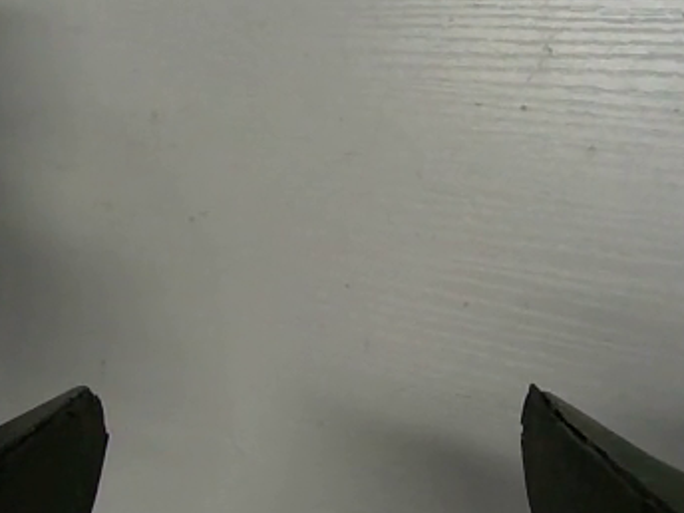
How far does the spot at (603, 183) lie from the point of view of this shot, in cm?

Along the camera's viewing axis, the spot at (603, 183) is 22.8 cm out.

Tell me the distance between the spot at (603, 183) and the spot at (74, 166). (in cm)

Straight-line distance, the spot at (603, 183) to the spot at (74, 166): 19.5 cm.

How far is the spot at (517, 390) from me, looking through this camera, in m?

In this image, the depth of the spot at (517, 390) is roughly 0.241 m.

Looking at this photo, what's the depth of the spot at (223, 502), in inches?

The depth of the spot at (223, 502) is 11.4 in.

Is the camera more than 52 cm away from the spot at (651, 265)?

no

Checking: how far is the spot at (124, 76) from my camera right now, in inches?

The spot at (124, 76) is at a depth of 11.5 in.

